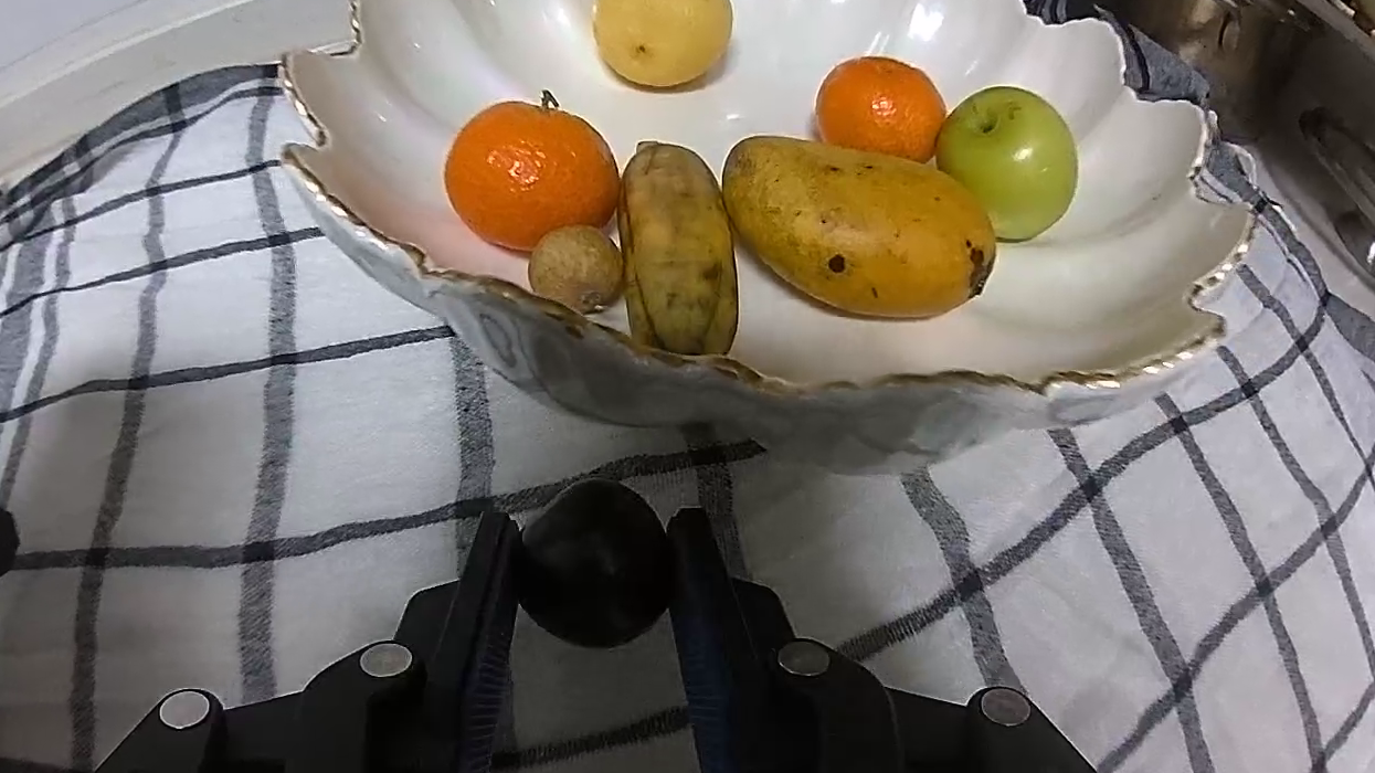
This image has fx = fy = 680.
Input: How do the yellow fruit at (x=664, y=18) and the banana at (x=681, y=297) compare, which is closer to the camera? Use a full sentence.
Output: Out of the yellow fruit at (x=664, y=18) and the banana at (x=681, y=297), closest to the camera is the banana.
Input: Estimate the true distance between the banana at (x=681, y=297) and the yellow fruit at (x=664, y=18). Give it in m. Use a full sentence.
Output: As the crow flies, the banana at (x=681, y=297) to the yellow fruit at (x=664, y=18) is 0.136 meters.
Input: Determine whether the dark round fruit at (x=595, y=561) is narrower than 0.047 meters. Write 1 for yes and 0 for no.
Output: 1
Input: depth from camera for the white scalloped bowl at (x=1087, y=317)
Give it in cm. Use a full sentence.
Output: The white scalloped bowl at (x=1087, y=317) sits 14.7 centimeters from the camera.
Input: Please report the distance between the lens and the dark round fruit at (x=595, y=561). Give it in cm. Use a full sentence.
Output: The z-distance from the camera to the dark round fruit at (x=595, y=561) is 10.8 centimeters.
